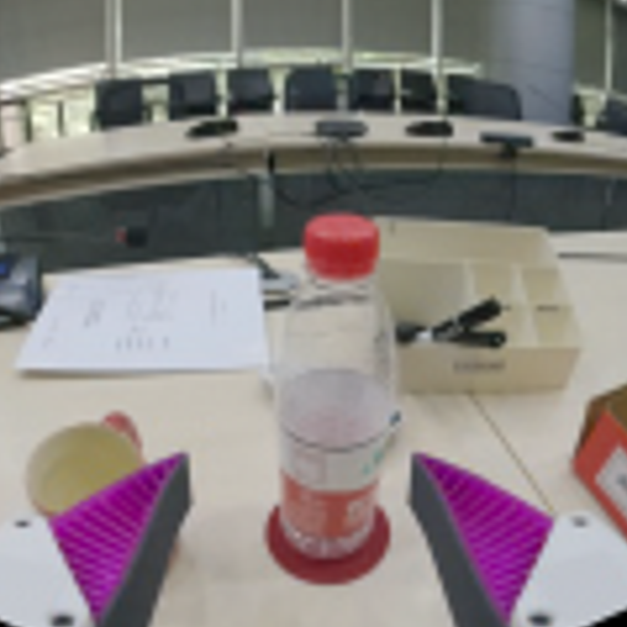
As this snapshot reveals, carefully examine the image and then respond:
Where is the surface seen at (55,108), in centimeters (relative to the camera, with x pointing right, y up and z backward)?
(-272.7, 213.6, -394.3)

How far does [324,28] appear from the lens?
15.227 ft

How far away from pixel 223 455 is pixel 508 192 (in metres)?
2.120

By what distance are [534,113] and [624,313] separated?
407.2 cm

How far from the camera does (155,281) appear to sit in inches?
24.04

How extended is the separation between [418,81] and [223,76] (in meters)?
2.386

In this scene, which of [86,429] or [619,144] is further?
[619,144]

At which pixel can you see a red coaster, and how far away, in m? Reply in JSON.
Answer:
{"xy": [329, 571], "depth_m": 0.278}

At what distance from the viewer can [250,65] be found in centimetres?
459.2

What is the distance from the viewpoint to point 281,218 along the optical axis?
82.30 inches

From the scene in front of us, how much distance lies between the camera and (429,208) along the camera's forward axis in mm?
1978

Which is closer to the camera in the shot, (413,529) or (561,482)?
(413,529)

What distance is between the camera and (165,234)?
1.977 meters

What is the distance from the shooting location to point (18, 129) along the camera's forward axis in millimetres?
3792

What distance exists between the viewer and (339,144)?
63.81 inches

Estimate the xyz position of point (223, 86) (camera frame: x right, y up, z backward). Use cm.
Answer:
(-93.0, 235.3, -432.8)

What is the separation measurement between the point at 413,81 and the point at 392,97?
0.422m

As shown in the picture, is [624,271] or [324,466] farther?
[624,271]
